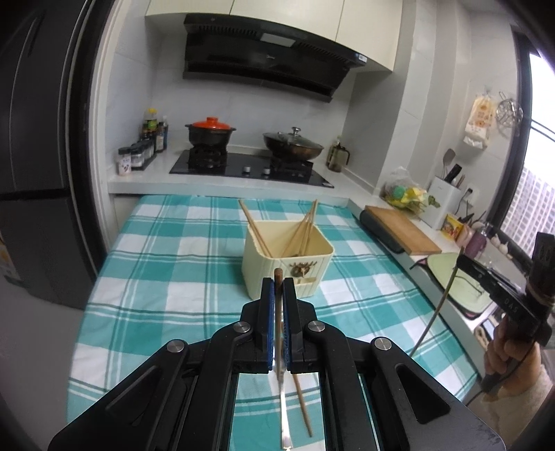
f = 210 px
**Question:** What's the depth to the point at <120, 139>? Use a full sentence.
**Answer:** From the lens, the point at <120, 139> is about 670 millimeters away.

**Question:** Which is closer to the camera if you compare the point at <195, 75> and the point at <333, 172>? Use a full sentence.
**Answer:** In the comparison between the point at <195, 75> and the point at <333, 172>, the closer to the camera is the point at <195, 75>.

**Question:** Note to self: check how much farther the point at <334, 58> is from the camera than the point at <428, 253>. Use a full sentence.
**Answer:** The depth of the point at <334, 58> exceeds that of the point at <428, 253> by 203 millimeters.

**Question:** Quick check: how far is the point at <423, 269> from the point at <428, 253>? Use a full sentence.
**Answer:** Going straight from the point at <423, 269> to the point at <428, 253> covers 125 millimeters.

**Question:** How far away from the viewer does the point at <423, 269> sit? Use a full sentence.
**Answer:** The distance between the lens and the point at <423, 269> is 533 millimeters.

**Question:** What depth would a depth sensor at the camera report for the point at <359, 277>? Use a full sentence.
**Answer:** From where the picture was taken, the point at <359, 277> is about 556 millimeters away.

